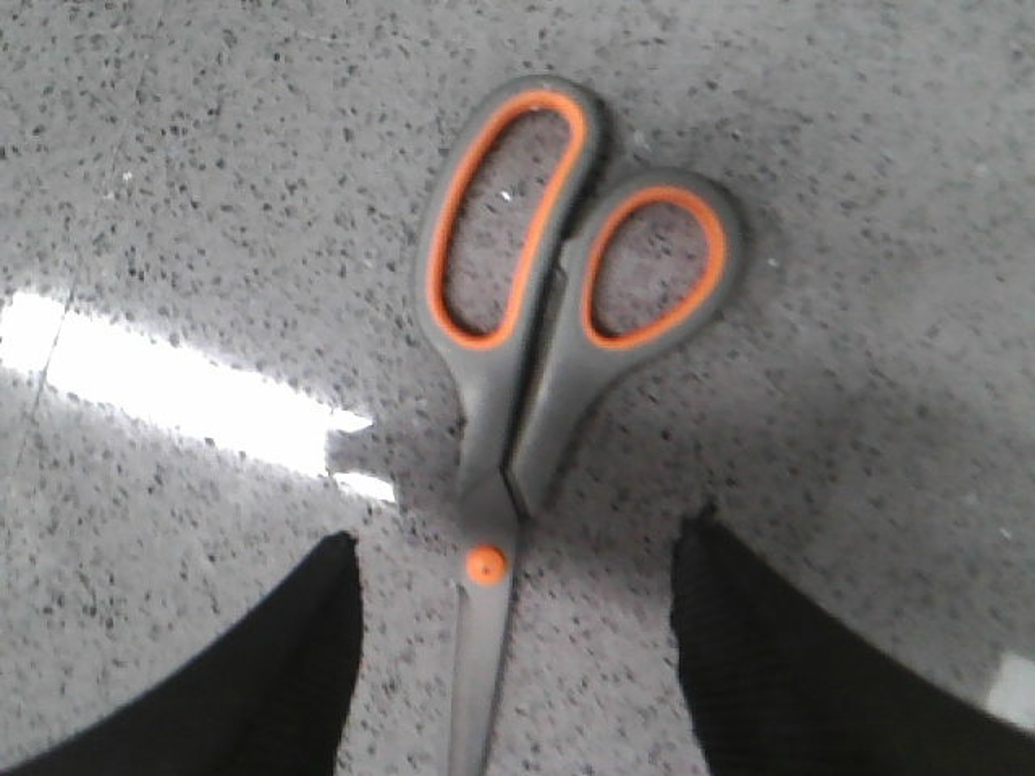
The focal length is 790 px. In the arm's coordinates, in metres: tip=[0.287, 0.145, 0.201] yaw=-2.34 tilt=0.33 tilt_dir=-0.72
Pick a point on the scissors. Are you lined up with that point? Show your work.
Scissors: pixel (529, 375)
Going straight down, the gripper lands at: (530, 488)
Gap right in the picture ≈ 0.000 m
Gap up in the picture ≈ 0.028 m
Picture right, in the arm's axes = (cos(yaw), sin(yaw)) = (cos(-2.34), sin(-2.34)) = (-0.696, -0.718)
Picture up, in the arm's axes = (-sin(yaw), cos(yaw)) = (0.718, -0.696)
Move = gap right × picture right + gap up × picture up = 0.000 × (-0.696, -0.718) + 0.028 × (0.718, -0.696) = (0.020, -0.019) m
New position = tip + move = (0.287, 0.145) + (0.020, -0.019) = (0.307, 0.126) m
Distance to move = √(0.020² + (-0.019)²) = 0.028 m
Lined up (within 0.02 m)? 0.028 ≥ 0.02, so no
